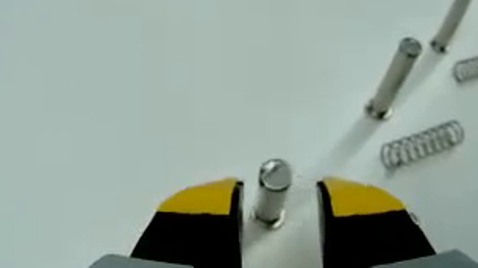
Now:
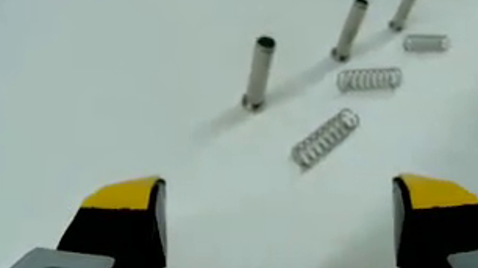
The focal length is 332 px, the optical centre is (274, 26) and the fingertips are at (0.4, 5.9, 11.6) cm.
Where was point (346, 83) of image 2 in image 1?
[391, 154]
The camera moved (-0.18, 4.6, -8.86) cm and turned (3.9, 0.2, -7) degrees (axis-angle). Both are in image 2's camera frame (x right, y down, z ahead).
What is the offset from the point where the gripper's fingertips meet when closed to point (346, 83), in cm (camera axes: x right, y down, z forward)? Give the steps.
Same point in image 1: (391, 154)
Lens distortion: too large to triangulate
Depth by eye ≈ 24.4 cm
Right of the camera ≈ 5.4 cm
Down from the camera ≈ 4.3 cm
Offset = (right, down, depth) − fingertips = (5.4, 4.3, 24.4) − (0.4, 5.9, 11.6) = (5.0, -1.6, 12.8) cm
Is that point where the fingertips would close? no
